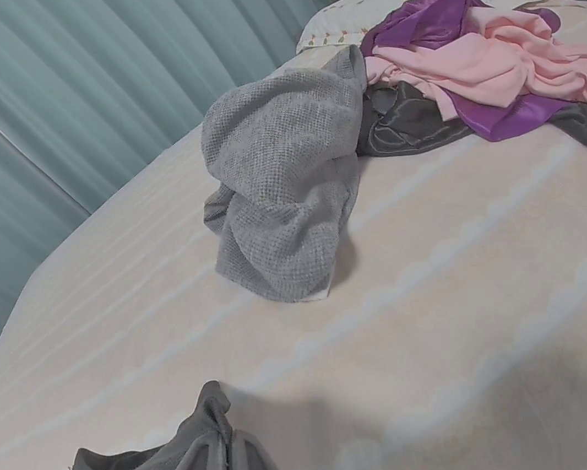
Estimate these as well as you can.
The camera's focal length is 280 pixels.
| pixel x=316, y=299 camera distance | 207 millimetres |
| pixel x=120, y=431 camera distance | 179 millimetres |
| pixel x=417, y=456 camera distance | 111 millimetres |
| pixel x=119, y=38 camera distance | 974 millimetres |
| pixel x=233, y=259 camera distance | 239 millimetres |
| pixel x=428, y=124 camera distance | 285 millimetres |
